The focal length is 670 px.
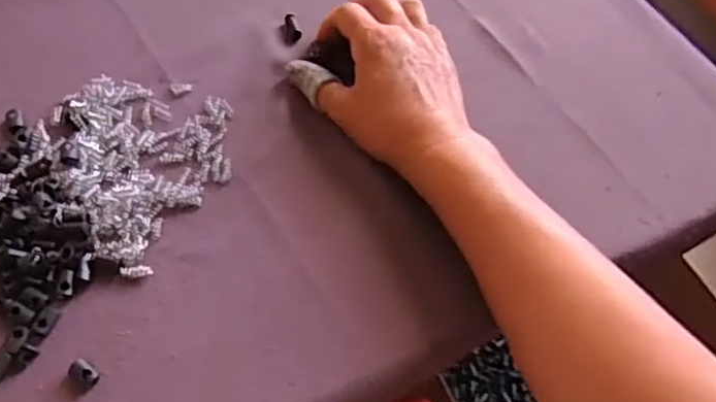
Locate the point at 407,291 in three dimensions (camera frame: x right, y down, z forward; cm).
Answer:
(2.6, 5.2, 40.3)

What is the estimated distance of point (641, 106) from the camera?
20.93 inches

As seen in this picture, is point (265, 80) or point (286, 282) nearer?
point (286, 282)

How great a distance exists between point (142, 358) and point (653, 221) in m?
0.34

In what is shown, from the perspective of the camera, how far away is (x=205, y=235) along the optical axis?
403mm

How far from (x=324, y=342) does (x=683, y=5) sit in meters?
1.35

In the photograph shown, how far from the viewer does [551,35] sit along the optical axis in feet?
1.79

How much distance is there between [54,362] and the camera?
13.60 inches

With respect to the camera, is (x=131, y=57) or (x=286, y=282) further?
(x=131, y=57)

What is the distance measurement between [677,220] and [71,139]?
0.40 metres

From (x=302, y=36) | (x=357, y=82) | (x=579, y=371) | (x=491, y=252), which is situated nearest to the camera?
(x=579, y=371)

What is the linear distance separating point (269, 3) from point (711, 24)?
1.16 meters

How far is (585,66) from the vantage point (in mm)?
537

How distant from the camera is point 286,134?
449 millimetres

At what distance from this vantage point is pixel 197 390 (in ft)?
1.17

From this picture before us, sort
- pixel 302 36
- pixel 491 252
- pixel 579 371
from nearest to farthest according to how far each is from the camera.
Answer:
pixel 579 371 < pixel 491 252 < pixel 302 36

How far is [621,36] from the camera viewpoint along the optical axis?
0.56 metres

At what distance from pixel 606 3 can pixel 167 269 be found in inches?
16.47

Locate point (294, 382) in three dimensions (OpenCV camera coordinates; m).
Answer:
(-0.036, 0.097, 0.366)

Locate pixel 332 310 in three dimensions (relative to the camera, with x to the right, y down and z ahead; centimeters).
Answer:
(-1.7, 6.2, 39.1)

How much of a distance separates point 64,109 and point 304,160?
0.540ft

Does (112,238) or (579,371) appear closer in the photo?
(579,371)

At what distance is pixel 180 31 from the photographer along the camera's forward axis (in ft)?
1.59
